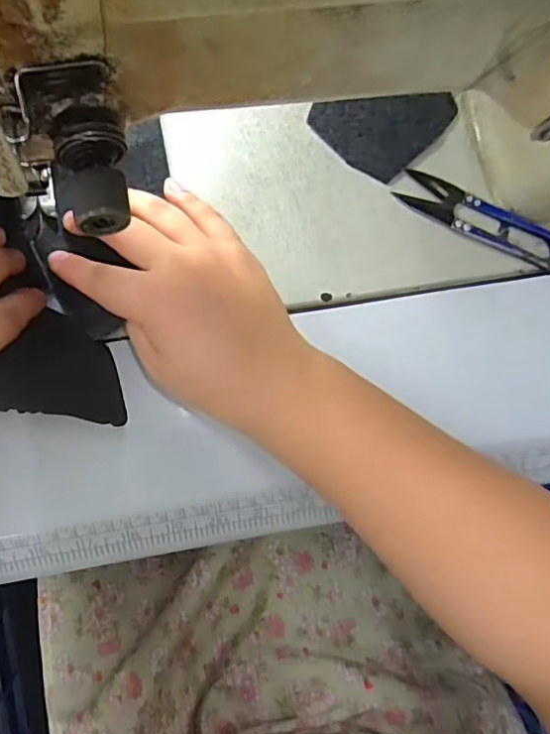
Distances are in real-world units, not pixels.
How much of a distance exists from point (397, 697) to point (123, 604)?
8.80 inches

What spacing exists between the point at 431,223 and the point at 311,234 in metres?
0.069

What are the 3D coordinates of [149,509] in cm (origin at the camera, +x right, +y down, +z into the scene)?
(-7.1, 7.9, 29.9)

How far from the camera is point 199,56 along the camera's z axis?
0.556 ft

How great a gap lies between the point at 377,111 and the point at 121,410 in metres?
0.229

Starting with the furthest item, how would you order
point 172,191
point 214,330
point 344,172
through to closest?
point 344,172 > point 172,191 > point 214,330

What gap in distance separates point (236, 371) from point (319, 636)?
0.973ft

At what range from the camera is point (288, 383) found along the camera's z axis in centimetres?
26.4

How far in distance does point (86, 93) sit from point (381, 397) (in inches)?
7.39

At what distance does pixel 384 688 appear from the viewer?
0.428 meters

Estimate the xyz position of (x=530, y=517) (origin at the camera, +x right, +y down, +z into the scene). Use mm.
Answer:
(111, 69, 273)

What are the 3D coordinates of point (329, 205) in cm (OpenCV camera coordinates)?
(2.7, -9.2, 33.8)

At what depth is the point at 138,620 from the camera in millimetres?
450

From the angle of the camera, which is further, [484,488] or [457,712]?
[457,712]

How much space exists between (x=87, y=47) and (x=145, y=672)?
0.415 metres

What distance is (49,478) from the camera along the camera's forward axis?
0.938 feet

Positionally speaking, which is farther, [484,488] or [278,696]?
[278,696]

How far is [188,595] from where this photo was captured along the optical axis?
430 millimetres

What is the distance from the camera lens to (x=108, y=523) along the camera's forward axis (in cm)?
29.3

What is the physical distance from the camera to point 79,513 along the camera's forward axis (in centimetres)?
28.9

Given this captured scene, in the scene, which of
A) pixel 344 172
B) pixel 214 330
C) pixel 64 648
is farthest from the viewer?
pixel 64 648

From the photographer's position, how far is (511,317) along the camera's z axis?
0.350m
